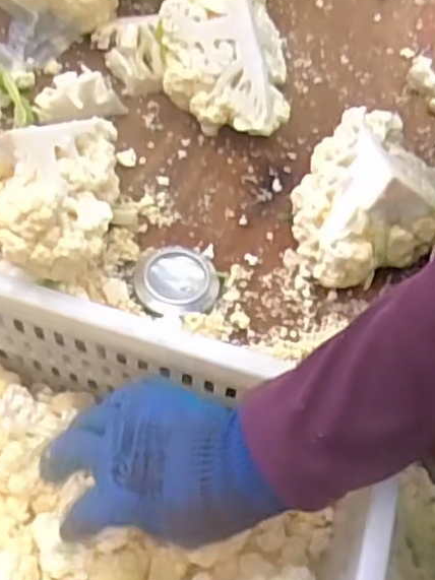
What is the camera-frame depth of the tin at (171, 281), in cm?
54.2
